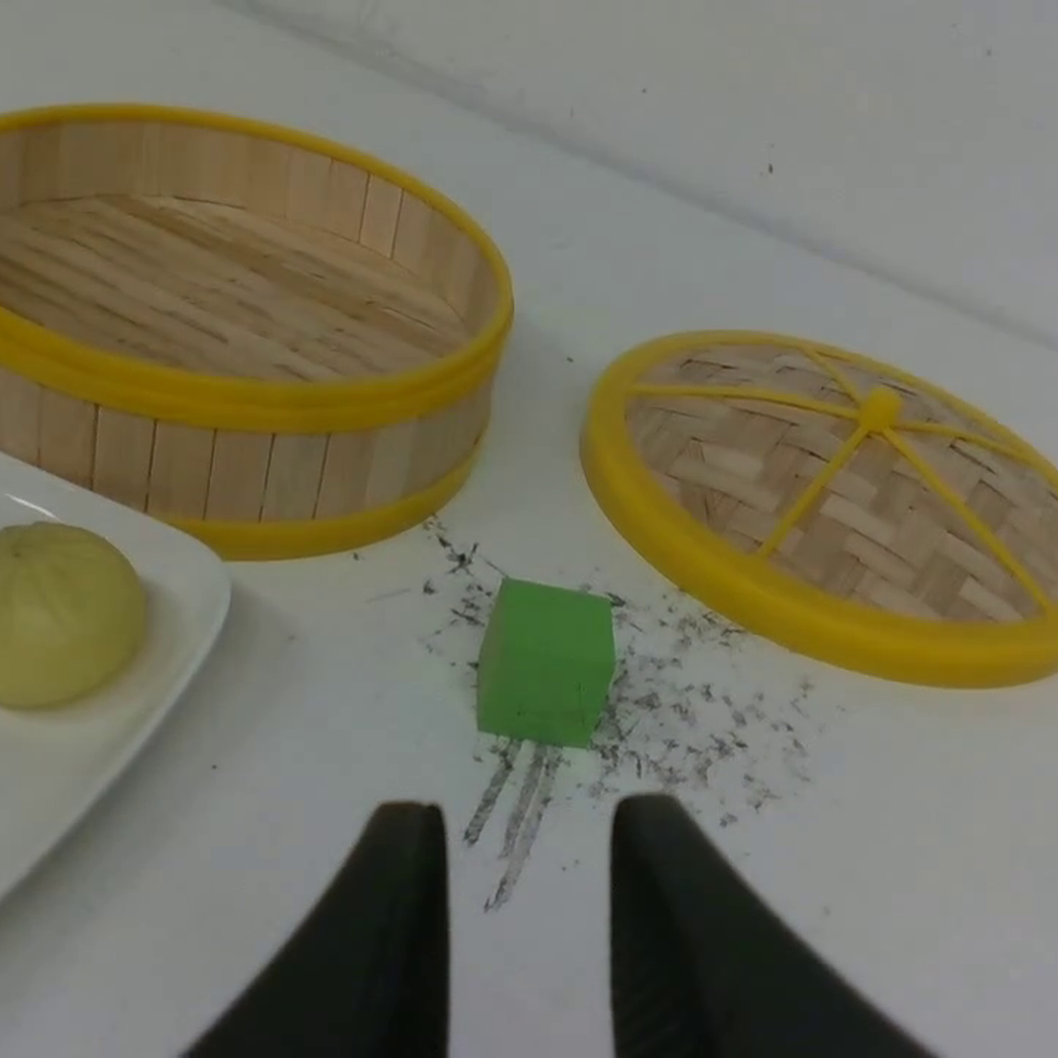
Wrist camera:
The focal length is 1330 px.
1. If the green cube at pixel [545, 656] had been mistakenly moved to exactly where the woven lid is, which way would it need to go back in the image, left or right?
left
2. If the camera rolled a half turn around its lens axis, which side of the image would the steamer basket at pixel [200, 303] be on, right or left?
right
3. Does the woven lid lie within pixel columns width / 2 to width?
yes
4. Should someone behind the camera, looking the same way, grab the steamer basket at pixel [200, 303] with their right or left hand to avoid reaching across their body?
left
